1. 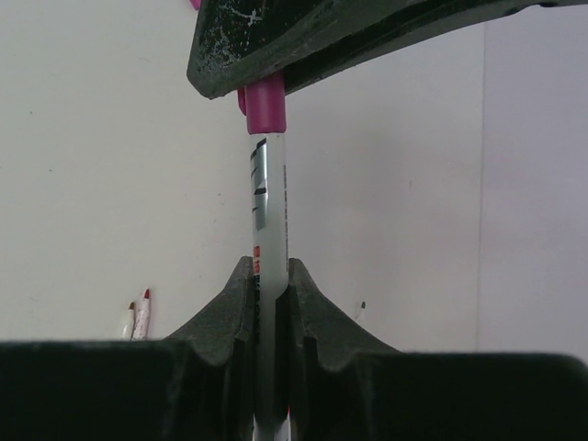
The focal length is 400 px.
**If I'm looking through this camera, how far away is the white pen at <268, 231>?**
0.111m

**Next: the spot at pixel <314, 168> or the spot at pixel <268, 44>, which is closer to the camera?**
The spot at pixel <268, 44>

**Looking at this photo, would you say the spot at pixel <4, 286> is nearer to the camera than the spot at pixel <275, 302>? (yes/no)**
No

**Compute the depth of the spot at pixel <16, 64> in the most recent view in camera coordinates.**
0.239m

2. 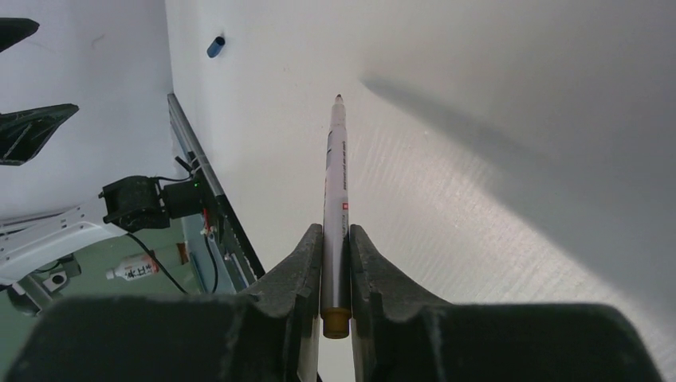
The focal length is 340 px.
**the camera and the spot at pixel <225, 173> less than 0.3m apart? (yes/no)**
No

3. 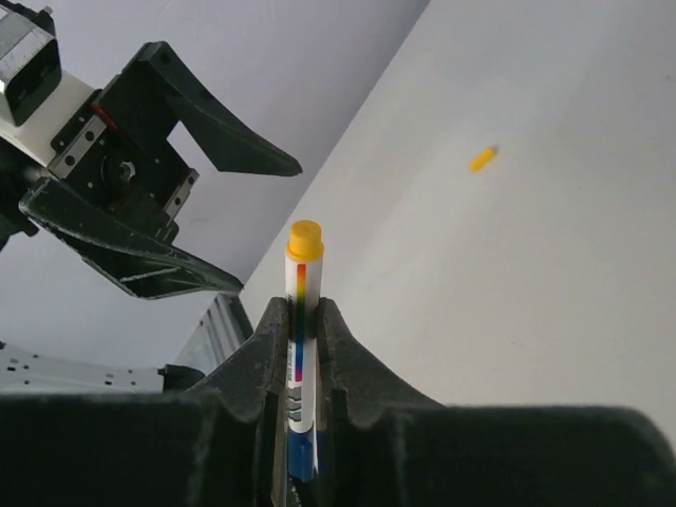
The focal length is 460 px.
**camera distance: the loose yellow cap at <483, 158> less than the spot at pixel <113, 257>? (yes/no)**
No

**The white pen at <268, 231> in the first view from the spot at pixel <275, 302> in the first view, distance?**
0.020m

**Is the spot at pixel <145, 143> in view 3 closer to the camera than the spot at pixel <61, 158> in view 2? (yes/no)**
Yes

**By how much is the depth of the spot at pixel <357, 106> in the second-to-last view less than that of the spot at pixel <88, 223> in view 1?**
0.058m

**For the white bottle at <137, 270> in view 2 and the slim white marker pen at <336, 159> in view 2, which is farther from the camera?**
The white bottle

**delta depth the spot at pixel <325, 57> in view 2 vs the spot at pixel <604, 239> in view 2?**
0.115m

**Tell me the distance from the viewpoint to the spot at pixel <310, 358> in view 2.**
0.081m

